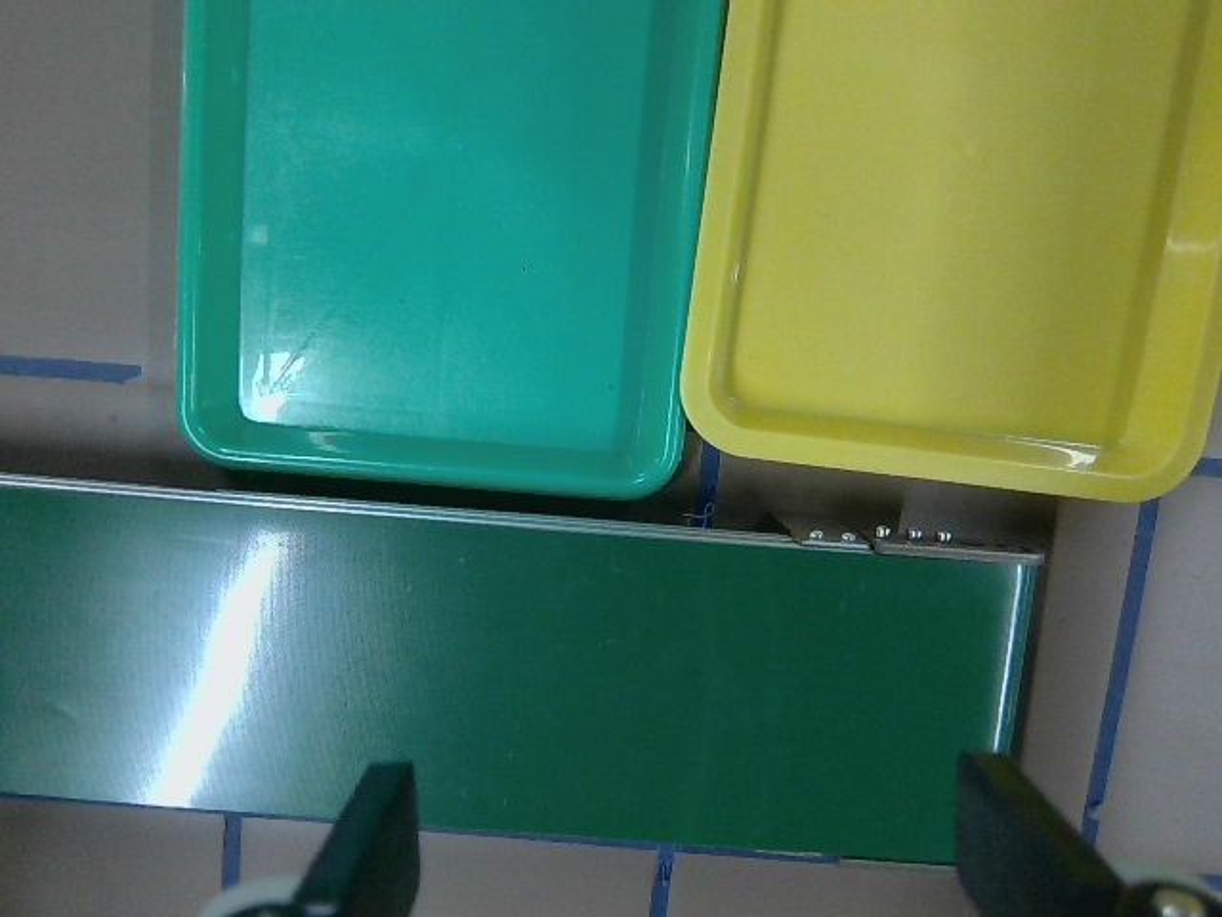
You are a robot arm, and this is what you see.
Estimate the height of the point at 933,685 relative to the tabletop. Its height is 7.1cm.
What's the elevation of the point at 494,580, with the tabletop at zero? Its height is 7.0cm.
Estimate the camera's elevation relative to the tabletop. It's 46.5cm up.
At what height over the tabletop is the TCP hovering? The drop is 31.5cm.
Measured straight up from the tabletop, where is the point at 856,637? It's 7.1cm up.
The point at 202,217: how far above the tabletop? It's 2.2cm up.
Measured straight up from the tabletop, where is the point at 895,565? It's 7.1cm up.
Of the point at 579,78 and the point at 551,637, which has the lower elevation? The point at 579,78 is lower.
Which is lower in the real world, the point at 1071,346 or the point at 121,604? It's the point at 1071,346.
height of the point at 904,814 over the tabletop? Its height is 7.2cm.
